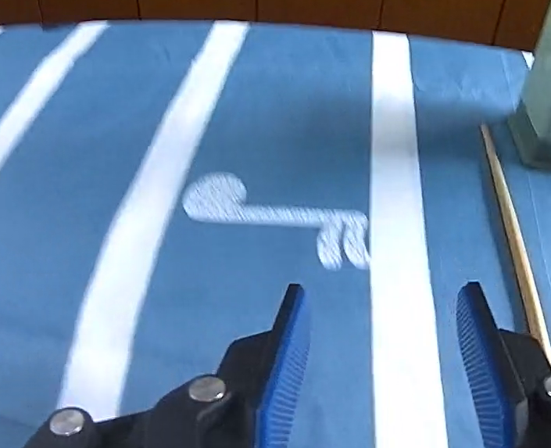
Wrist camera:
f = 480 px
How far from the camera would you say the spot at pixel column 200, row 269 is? ~22.7 centimetres
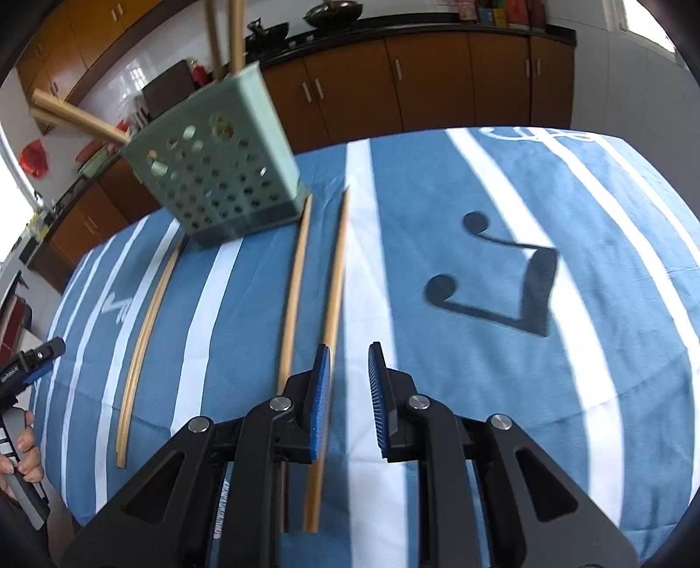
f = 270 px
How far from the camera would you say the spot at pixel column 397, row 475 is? ~10.7 centimetres
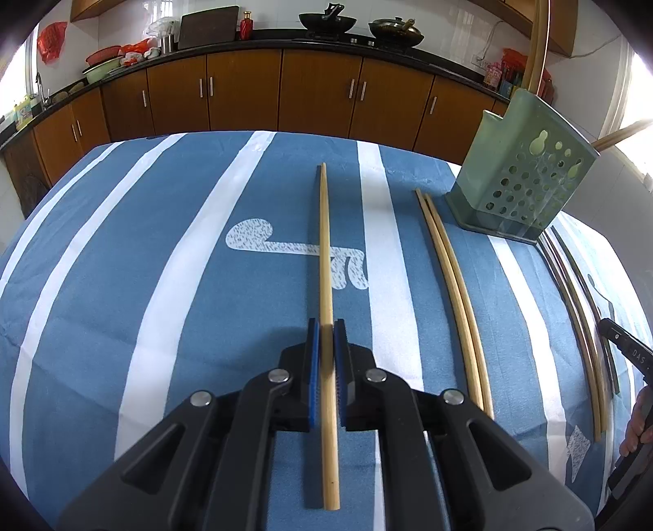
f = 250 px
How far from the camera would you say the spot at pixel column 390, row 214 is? ~20.6 centimetres
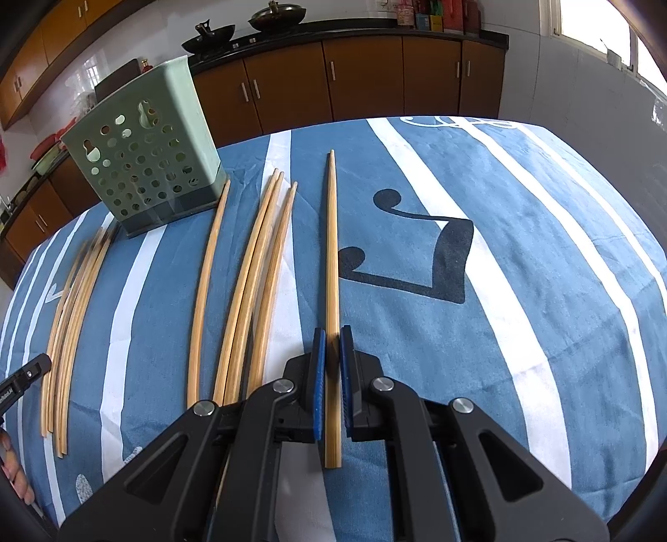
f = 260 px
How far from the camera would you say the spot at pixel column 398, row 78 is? ~106.0 centimetres
